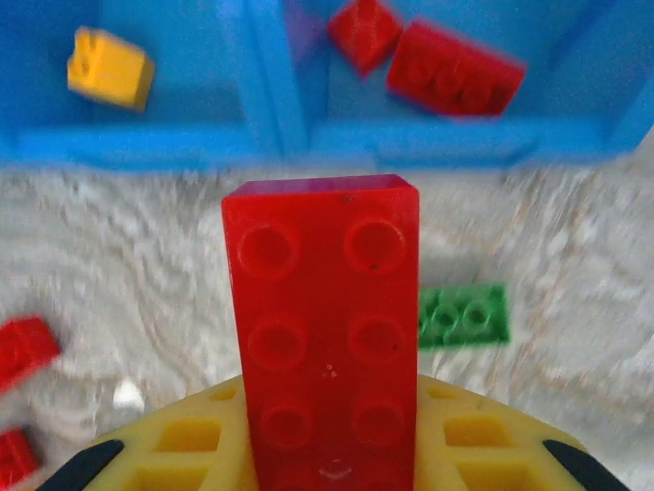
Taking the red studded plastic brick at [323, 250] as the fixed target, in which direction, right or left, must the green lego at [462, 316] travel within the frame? left
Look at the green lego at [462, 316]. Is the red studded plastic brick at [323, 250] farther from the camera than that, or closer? closer
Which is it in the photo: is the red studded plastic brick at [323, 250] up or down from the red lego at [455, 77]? down
